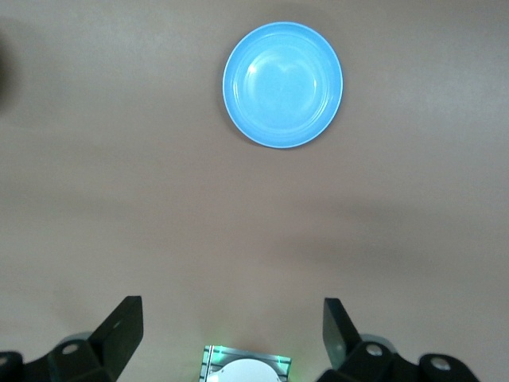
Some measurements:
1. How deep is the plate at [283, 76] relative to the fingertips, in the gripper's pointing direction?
About 385mm.
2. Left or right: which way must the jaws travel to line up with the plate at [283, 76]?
That's right.
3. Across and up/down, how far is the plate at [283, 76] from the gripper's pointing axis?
Go 60mm right and 214mm up.
